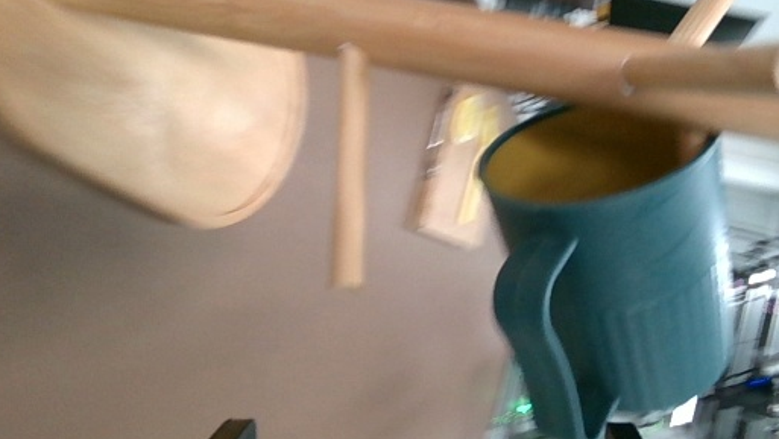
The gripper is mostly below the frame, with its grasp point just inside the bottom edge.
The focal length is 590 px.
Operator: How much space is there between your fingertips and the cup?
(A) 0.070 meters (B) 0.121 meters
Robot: A
